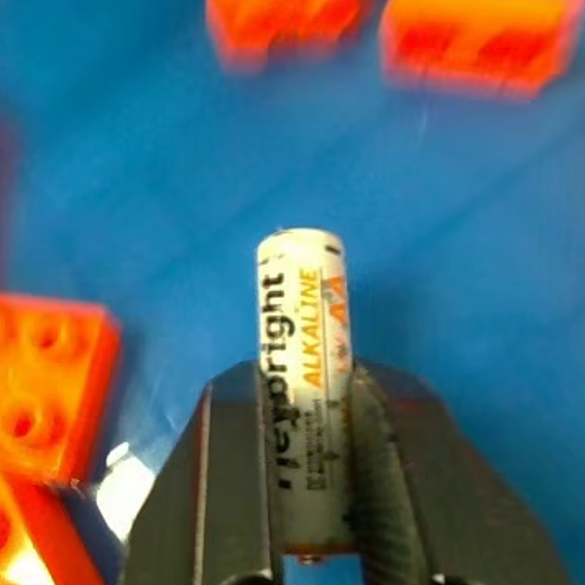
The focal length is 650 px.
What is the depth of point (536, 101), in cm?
12.8
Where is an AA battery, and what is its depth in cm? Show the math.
Pixel: (306, 373)
Edges: (302, 228), (309, 557)
Span in pixels = sqrt((309 - 302)^2 + (557 - 228)^2) = 329 px
True span: about 4.9 cm
Depth = focal length * true span / span in pixels = 650 * 4.9 / 329 = 9.7 cm
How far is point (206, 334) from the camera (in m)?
0.129
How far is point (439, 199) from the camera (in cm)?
12.7
